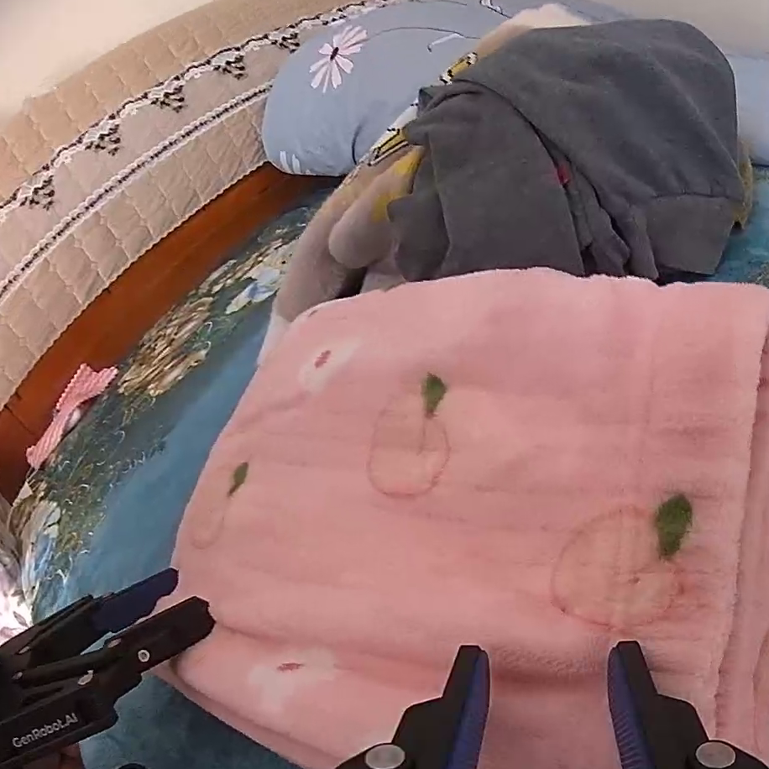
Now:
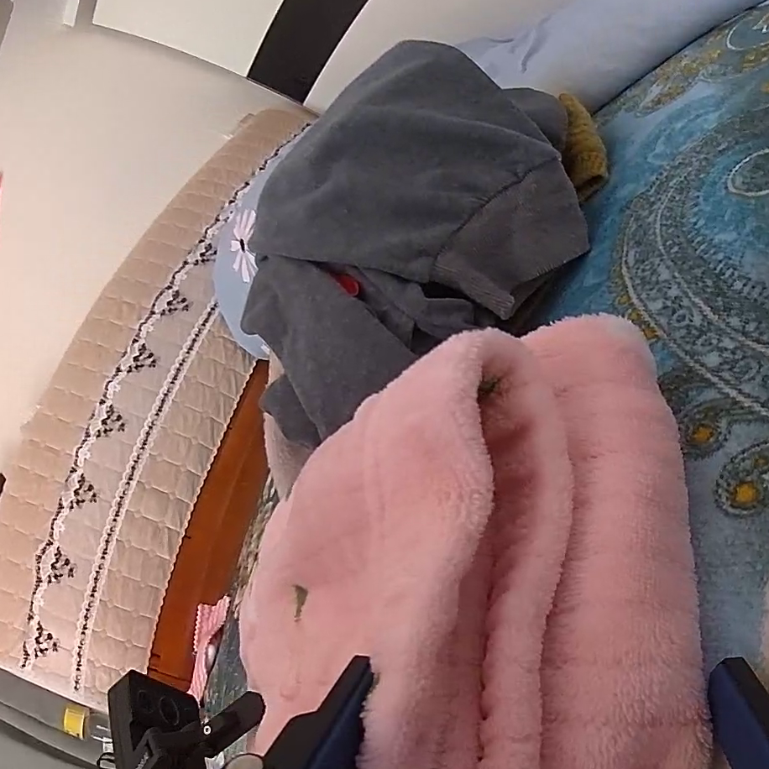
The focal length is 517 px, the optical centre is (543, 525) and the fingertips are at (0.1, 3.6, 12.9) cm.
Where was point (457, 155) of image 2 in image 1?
[684, 144]
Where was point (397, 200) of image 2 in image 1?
[631, 142]
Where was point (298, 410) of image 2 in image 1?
[438, 237]
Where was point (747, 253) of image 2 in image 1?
out of view
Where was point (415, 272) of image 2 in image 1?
[613, 205]
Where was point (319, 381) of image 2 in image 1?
[482, 229]
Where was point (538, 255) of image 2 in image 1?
[685, 256]
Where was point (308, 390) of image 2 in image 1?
[463, 229]
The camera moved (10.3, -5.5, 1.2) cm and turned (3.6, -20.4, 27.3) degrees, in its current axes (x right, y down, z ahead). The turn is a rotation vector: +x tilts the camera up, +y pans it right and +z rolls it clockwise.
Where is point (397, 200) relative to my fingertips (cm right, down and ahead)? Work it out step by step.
In image 1: (631, 142)
Lens distortion: large, but it mostly cancels out here
Corrected for the turn = (631, 142) rotated by (-3.6, 20.4, -27.3) degrees = (630, 127)
Parallax in x = 630 - 397 = 233 px
Pixels from centre = 630 - 543 = 87 px
Depth = (focal length * move right - pixels from centre * move ahead) / parallax = (517 * 10.3 - 87 * 1.2) / 233 = (5325.1 - 104.4) / 233 = 5220.7 / 233 = 22.4 cm
Right of the camera: about -7.7 cm
Down from the camera: about -17.1 cm
Offset = (right, down, depth) - fingertips = (-7.7, -17.1, 22.4) - (0.1, 3.6, 12.9) = (-7.8, -20.7, 9.5) cm
If I closed now, would that point be between the fingertips? no
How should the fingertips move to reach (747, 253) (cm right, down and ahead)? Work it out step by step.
In image 1: out of view, so can't triangulate
Depth: about 16.4 cm
Right of the camera: about 7.7 cm
Down from the camera: about -10.2 cm
Offset = (right, down, depth) - fingertips = (7.7, -10.2, 16.4) - (0.1, 3.6, 12.9) = (7.6, -13.8, 3.5) cm
If I closed now, would that point be between the fingertips? no
